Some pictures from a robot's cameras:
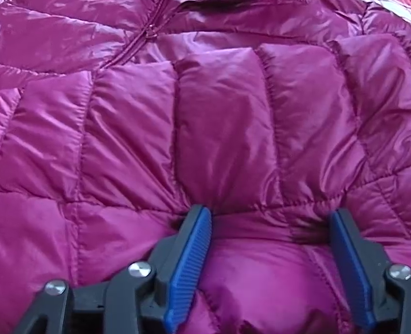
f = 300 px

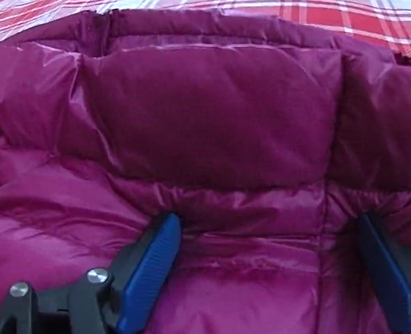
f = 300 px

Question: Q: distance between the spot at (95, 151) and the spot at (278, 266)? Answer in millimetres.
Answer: approximately 91 mm

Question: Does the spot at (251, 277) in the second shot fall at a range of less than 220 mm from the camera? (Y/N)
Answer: Y

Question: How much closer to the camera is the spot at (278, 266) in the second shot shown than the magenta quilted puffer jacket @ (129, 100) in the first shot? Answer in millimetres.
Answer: 27 mm

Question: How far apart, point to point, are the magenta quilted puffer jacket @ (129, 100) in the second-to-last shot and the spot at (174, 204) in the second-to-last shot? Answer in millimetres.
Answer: approximately 53 mm

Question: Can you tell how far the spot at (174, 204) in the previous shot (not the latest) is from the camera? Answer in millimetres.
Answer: approximately 124 mm

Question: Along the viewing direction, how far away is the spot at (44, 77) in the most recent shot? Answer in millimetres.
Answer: approximately 128 mm

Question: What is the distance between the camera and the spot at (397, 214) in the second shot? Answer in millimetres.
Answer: approximately 96 mm

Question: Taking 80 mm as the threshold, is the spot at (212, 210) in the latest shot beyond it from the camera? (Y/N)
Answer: Y

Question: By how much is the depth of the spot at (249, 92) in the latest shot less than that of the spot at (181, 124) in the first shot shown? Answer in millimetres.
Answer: 35 mm

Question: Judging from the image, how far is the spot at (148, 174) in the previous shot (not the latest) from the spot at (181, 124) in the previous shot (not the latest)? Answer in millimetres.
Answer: approximately 27 mm

